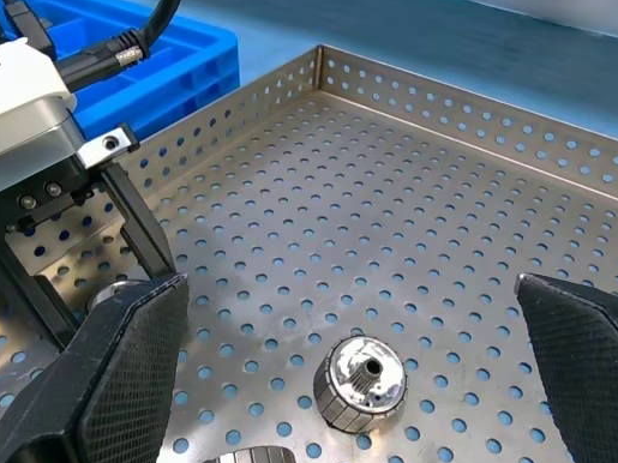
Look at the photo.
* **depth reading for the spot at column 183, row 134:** 29.9 centimetres
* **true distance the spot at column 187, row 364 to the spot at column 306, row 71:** 26.2 centimetres
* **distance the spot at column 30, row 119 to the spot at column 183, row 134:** 15.9 centimetres
